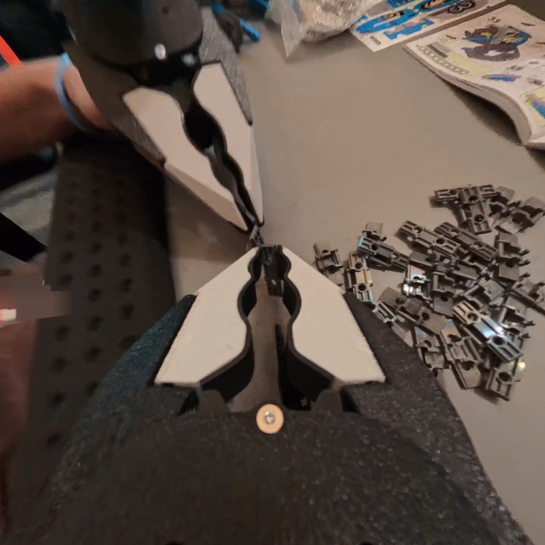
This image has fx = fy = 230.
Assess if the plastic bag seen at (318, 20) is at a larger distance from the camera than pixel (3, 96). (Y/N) Y
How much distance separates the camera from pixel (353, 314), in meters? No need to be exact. Approx. 0.08 m
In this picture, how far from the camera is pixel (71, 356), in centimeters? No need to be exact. Approx. 15 cm
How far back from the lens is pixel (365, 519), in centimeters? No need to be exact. Approx. 4 cm
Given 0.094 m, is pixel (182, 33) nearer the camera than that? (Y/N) N
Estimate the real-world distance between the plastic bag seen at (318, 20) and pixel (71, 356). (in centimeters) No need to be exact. Approx. 41 cm
